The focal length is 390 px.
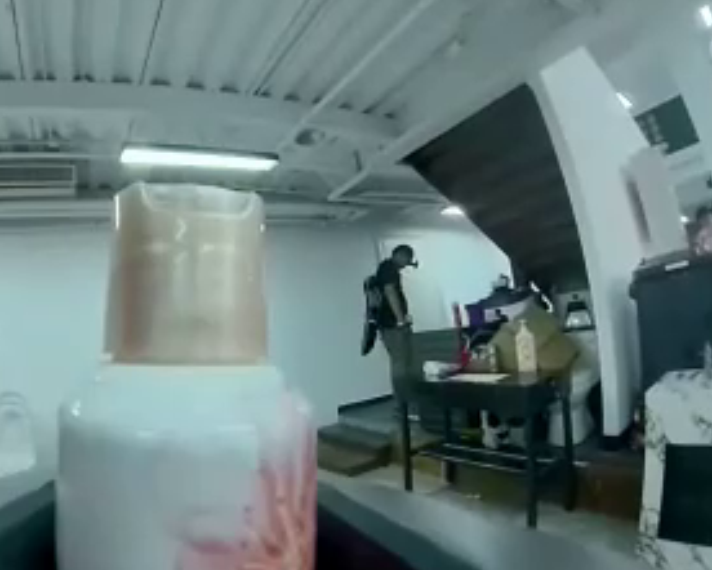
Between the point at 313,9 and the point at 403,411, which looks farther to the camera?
the point at 403,411

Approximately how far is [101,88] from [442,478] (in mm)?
3636

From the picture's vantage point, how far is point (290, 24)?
1856mm

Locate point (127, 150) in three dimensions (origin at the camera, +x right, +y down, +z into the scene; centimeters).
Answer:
(-135.1, -84.9, 200.5)

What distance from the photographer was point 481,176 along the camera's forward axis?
3.750 metres

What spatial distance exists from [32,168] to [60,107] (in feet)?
2.716

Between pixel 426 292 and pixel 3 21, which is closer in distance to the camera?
pixel 3 21

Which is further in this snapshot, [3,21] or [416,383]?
[416,383]

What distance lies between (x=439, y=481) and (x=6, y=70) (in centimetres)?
404.2

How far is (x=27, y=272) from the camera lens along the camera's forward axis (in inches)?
96.88

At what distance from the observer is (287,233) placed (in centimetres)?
423.4

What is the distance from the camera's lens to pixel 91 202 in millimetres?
2541

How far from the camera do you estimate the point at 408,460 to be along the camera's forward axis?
267.9 cm

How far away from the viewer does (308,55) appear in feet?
7.090

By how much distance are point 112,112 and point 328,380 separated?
3427mm

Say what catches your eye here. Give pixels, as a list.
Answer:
- beige cap (187,272)

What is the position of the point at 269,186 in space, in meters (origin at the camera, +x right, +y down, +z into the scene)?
(-0.858, -1.028, 3.931)

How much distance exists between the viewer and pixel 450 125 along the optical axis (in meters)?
3.079
